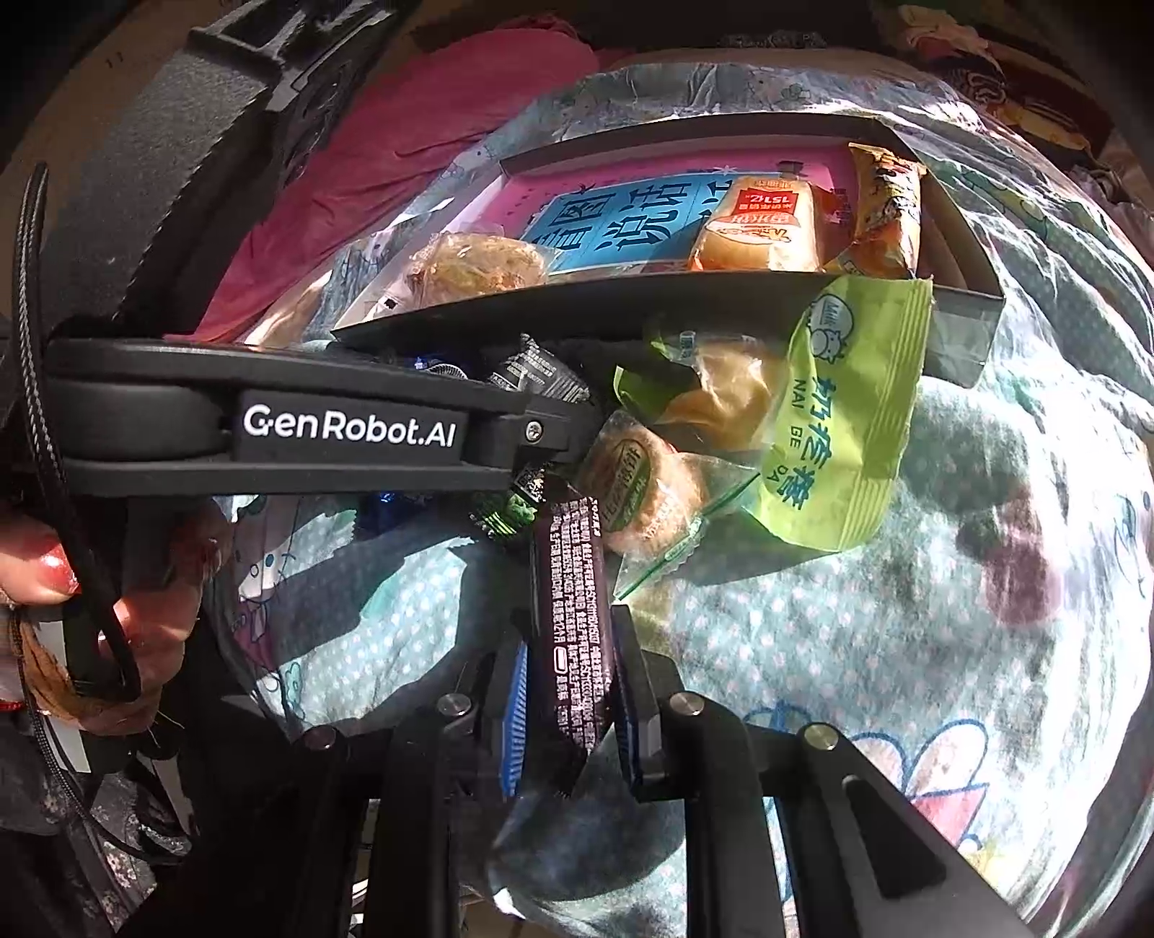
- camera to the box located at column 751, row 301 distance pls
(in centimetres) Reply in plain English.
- Along the camera's viewing axis, the box located at column 751, row 301 is 11 centimetres out.
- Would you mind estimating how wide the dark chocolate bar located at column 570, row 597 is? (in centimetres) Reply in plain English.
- From the image, the width of the dark chocolate bar located at column 570, row 597 is estimated at 2 centimetres.
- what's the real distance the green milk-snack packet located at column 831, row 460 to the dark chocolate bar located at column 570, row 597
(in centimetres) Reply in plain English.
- In the real scene, the green milk-snack packet located at column 831, row 460 and the dark chocolate bar located at column 570, row 597 are separated by 7 centimetres, point to point.
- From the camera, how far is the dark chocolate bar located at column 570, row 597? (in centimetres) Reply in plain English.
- Looking through the camera, the dark chocolate bar located at column 570, row 597 is about 11 centimetres away.
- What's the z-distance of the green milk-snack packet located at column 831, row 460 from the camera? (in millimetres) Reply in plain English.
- The distance between the lens and the green milk-snack packet located at column 831, row 460 is 98 millimetres.
